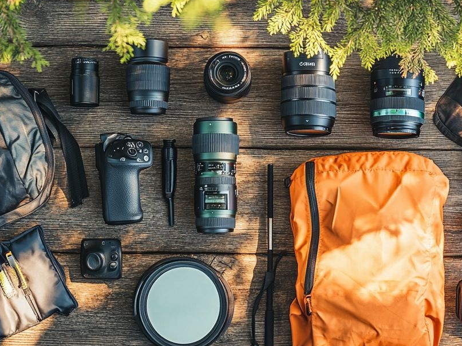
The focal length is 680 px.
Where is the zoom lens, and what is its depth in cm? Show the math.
Location: (216, 174)
Endpoints: (214, 117), (216, 233)
Span in the image = √((216 - 214)² + (233 - 117)²) = 116 px
Actual span ≈ 18.6 cm
Distance from the camera = focal length · actual span / span in the image = 680 · 18.6 / 116 = 109.0 cm
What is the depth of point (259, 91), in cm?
118.4
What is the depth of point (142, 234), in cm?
117.8
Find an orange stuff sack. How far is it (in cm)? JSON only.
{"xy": [368, 256], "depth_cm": 110.5}
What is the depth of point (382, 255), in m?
1.101
